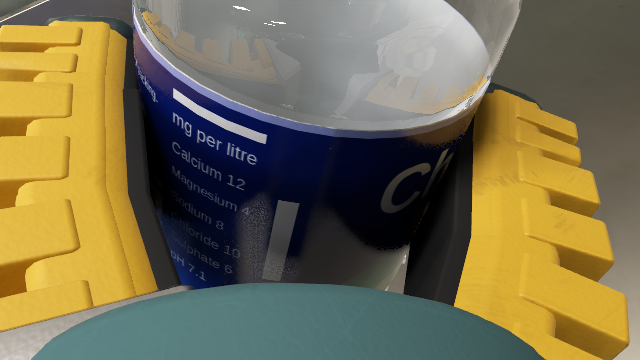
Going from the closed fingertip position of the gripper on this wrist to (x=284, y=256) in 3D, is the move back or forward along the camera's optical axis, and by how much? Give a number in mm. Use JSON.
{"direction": "back", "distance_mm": 19}

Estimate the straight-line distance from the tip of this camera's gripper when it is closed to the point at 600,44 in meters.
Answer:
0.318

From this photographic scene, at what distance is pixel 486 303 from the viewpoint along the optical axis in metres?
0.072

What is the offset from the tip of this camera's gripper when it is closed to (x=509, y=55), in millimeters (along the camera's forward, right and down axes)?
(267, 142, -80)

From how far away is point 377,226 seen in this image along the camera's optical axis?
9.9 cm

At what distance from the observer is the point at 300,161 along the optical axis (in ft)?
0.272

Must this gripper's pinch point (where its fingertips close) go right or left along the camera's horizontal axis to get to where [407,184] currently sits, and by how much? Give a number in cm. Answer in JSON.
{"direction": "right", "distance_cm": 2.0}

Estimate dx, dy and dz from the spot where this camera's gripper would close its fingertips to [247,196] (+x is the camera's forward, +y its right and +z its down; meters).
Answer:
(-0.028, -0.007, 0.013)

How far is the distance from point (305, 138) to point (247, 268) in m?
0.034

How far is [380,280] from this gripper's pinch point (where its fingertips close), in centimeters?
3.7

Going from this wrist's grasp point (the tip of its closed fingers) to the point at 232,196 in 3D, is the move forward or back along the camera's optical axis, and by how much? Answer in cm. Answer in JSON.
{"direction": "back", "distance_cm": 2.7}

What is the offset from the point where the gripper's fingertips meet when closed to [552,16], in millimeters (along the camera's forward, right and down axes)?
(280, 179, -112)

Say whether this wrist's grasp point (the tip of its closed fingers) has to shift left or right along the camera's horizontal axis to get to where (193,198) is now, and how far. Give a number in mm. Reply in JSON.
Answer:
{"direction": "left", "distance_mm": 18}

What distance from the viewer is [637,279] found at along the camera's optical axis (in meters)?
0.241

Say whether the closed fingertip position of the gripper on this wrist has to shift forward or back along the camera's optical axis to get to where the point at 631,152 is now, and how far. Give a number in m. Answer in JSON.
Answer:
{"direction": "forward", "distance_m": 0.172}

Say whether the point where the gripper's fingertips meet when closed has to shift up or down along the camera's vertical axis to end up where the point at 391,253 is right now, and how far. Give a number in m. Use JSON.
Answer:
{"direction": "down", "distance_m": 0.025}

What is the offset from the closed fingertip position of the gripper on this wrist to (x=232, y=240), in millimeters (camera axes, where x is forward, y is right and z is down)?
(-20, -11, 21)

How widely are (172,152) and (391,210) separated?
0.133 feet

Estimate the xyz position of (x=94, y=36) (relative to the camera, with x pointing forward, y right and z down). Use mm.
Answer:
(99, -42, -27)
